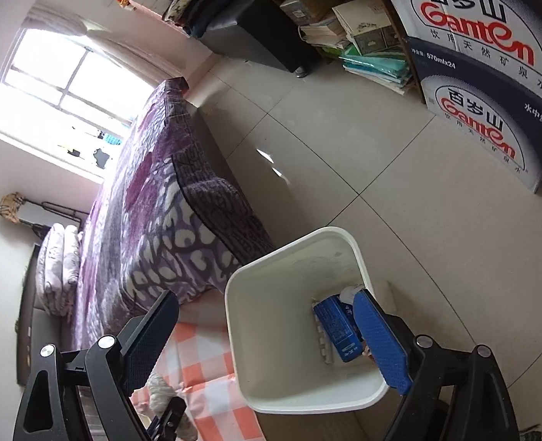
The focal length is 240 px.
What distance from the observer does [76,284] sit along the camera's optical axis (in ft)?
4.208

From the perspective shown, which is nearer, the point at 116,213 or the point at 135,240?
the point at 135,240

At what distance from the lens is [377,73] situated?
1.609ft

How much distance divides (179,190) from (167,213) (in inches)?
1.99

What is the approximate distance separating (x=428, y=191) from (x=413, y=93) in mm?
319

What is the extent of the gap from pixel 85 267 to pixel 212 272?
128.5 centimetres

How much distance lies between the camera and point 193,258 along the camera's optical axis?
40.2 cm

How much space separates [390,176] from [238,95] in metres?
1.007

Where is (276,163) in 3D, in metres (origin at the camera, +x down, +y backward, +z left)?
(-0.194, -0.793, -0.018)

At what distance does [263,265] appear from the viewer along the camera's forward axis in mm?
344

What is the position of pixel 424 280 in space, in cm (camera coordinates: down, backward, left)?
(11.8, -39.8, -31.2)

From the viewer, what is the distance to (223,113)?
122.6 centimetres

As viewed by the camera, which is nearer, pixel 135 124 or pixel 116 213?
pixel 116 213

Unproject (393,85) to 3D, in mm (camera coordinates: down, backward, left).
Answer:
(-351, -480, -316)

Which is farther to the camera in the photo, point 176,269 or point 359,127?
point 359,127

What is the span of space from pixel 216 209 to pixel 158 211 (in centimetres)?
12.1

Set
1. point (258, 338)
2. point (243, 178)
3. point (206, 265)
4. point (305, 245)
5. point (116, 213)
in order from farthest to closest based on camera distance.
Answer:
1. point (243, 178)
2. point (116, 213)
3. point (206, 265)
4. point (258, 338)
5. point (305, 245)

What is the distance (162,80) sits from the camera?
1.655 metres

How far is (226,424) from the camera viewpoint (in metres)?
0.270

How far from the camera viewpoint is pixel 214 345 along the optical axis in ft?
1.242

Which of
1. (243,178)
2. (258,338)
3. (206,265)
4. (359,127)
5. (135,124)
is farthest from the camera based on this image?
(135,124)

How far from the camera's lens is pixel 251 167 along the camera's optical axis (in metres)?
0.875

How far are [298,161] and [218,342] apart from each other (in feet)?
1.855
